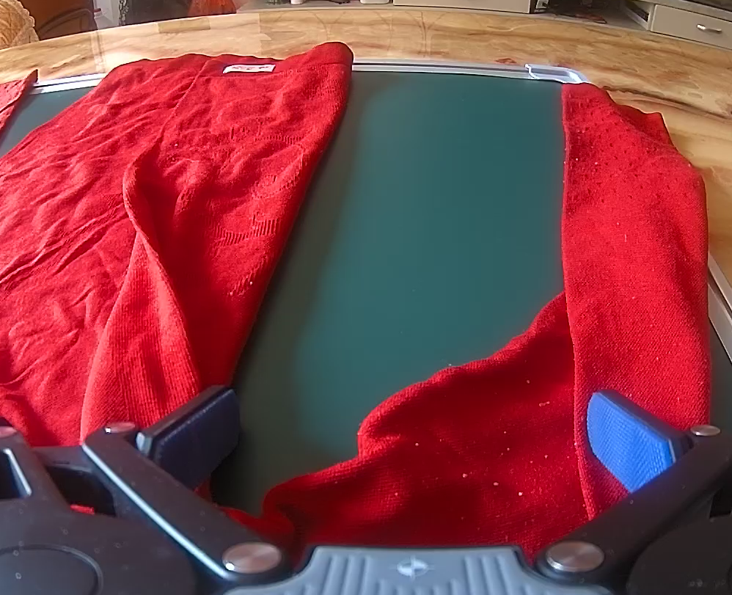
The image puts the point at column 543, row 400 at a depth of 155 mm.
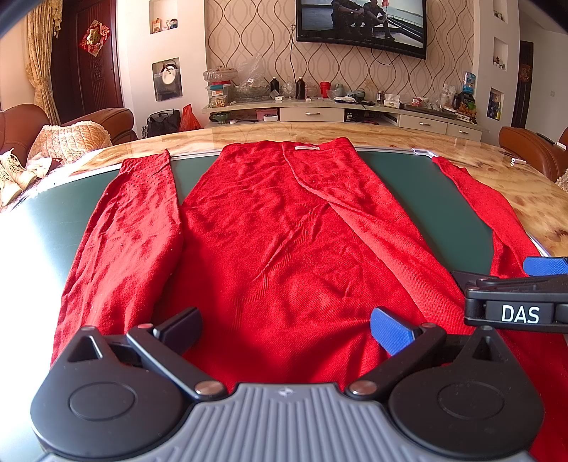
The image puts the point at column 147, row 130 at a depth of 1754 mm.
